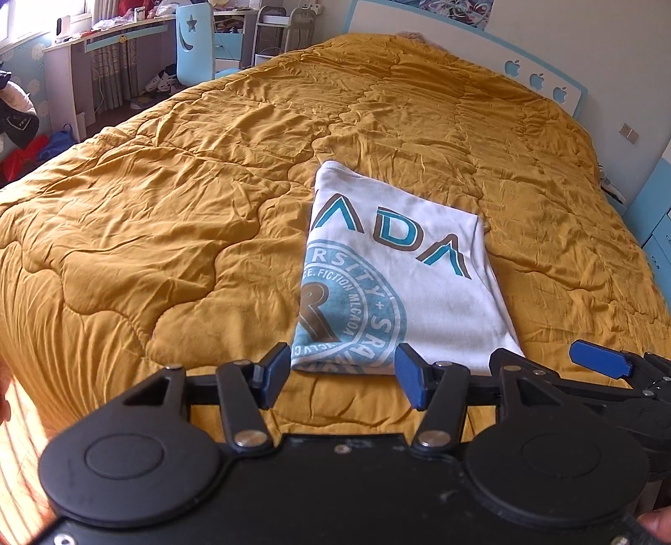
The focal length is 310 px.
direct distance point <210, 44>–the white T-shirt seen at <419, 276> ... 1200mm.
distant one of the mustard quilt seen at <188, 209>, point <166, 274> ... The mustard quilt seen at <188, 209>.
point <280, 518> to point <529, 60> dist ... 2176mm.
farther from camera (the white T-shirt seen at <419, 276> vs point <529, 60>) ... Point <529, 60>.
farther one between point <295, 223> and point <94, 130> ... Point <94, 130>.
